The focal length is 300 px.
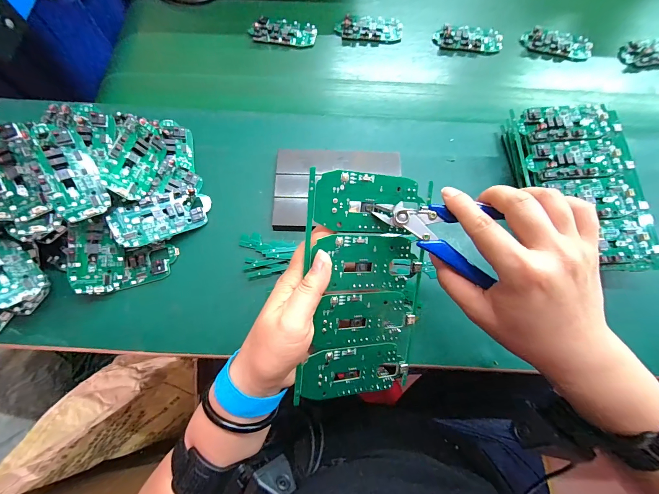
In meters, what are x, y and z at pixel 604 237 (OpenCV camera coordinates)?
(0.284, -0.009, 0.308)

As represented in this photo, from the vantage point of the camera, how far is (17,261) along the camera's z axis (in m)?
0.294

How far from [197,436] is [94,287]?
0.607 feet

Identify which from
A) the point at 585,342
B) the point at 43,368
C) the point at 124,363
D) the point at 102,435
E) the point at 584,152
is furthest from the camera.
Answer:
the point at 43,368

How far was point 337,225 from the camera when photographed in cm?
22.9

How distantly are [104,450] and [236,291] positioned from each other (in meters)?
0.496

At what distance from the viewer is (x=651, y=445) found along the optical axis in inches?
7.74

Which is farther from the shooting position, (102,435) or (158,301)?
(102,435)

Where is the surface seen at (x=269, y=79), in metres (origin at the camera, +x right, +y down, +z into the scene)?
(-0.085, -0.236, 0.423)

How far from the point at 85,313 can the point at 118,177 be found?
5.72 inches

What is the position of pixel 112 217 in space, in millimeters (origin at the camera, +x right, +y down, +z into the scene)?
(-217, -29, 299)

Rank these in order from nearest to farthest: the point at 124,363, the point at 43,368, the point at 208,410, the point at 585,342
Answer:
1. the point at 585,342
2. the point at 208,410
3. the point at 124,363
4. the point at 43,368

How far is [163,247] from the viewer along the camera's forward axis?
1.077 ft

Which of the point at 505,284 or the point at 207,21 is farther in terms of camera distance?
the point at 207,21

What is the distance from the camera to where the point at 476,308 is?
21.4 cm

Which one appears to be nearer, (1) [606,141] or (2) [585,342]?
(2) [585,342]

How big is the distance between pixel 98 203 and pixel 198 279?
0.384ft

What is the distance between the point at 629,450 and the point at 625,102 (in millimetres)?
451

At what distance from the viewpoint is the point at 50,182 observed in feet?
0.890

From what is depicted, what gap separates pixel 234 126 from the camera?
38.2 cm

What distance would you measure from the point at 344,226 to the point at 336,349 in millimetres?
102

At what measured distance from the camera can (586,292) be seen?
7.30 inches

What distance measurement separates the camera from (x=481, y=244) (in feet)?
0.656
